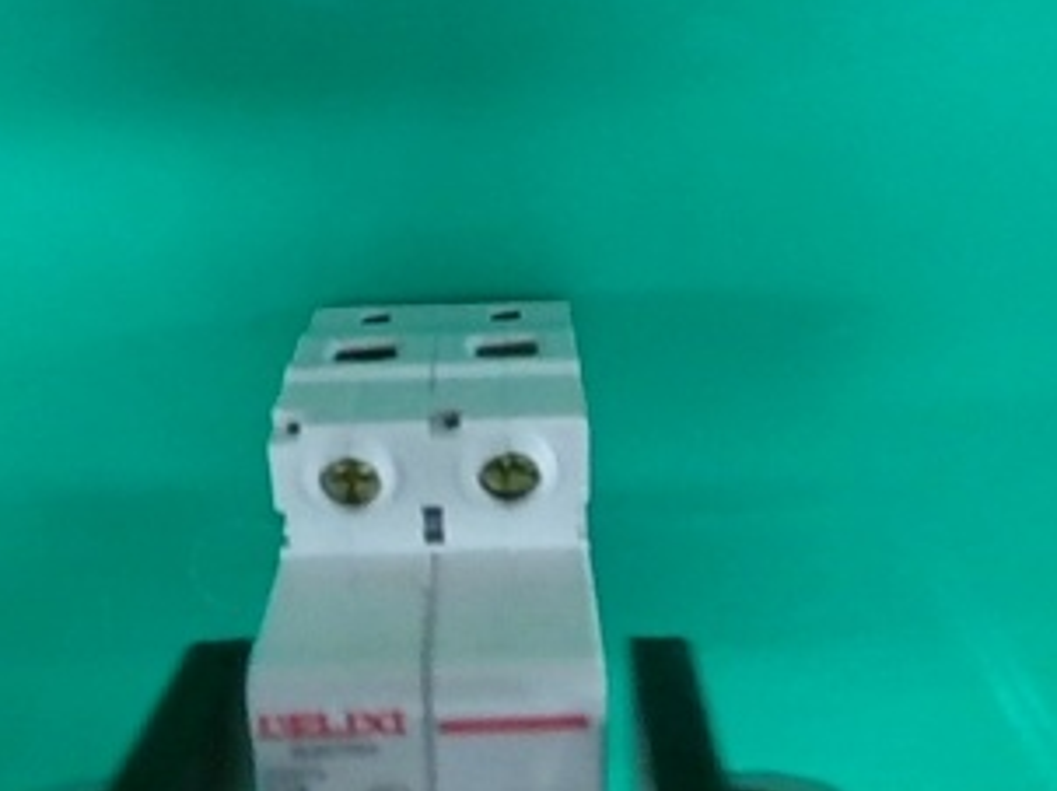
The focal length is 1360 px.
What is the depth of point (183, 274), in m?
0.19
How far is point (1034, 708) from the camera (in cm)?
21.0
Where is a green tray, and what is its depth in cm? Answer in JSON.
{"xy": [1020, 1], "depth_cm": 17.8}
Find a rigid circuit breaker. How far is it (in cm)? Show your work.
Location: (428, 656)
Edge pixels: (249, 679), (603, 674)
Span in pixels = sqrt((603 - 249)**2 + (679 - 674)**2) = 354 px
Real span ~ 3.5 cm
Depth = focal length * real span / span in pixels = 1360 * 3.5 / 354 = 13.4 cm
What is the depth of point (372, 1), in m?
0.18
